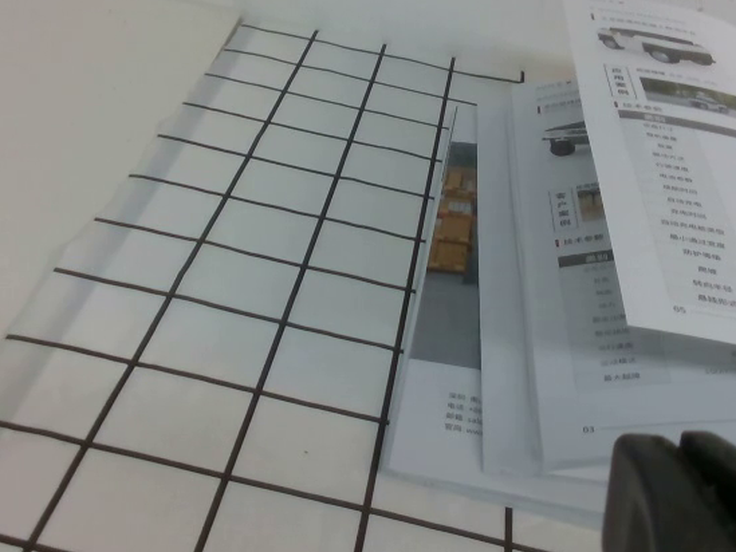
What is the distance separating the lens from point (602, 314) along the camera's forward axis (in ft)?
1.000

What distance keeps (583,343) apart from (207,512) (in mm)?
145

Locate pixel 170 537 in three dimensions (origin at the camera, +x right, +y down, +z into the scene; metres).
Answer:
(-0.056, 0.075, 0.230)

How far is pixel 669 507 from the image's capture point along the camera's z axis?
0.089m

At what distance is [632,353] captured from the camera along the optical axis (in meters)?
0.289

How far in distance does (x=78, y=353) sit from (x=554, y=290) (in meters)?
0.179

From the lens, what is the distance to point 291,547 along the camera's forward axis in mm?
233

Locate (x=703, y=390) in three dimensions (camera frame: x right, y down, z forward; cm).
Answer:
(11.2, 3.9, 27.5)

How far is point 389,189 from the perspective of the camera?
1.279 feet

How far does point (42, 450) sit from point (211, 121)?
0.701 ft

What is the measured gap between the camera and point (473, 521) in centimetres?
25.0

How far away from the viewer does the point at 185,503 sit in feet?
0.785

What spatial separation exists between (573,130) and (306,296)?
176 millimetres

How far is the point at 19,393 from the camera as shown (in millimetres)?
261

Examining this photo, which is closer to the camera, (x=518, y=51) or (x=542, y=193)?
(x=542, y=193)

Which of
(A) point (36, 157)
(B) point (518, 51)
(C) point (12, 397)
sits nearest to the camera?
(C) point (12, 397)

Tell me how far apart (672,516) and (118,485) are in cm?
19.0

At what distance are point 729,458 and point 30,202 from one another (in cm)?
30.5

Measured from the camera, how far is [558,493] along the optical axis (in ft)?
0.857

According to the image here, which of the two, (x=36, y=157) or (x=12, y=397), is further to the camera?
(x=36, y=157)

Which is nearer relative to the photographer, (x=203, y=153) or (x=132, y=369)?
(x=132, y=369)

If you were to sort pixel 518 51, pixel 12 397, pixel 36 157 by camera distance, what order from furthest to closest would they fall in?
pixel 518 51, pixel 36 157, pixel 12 397

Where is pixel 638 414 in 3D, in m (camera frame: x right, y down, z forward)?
(0.089, 0.046, 0.268)
